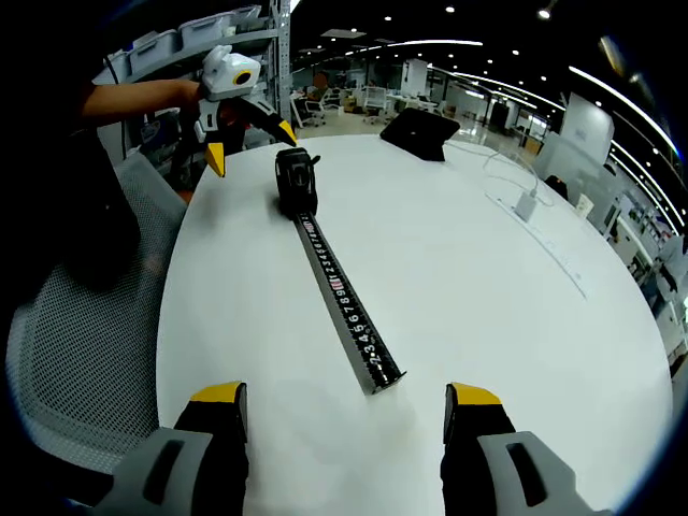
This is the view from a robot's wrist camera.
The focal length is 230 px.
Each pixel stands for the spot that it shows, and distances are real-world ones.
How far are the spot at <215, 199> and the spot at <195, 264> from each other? roughly 173 mm
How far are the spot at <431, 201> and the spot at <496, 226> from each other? roughly 122 mm
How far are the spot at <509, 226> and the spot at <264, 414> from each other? roughly 444 mm
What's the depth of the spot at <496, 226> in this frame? About 321 mm from the camera.
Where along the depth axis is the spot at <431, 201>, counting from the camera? About 351 mm.
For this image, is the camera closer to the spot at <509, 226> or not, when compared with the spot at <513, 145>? Yes.
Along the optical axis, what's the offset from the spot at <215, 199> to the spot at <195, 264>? That's about -111 mm.
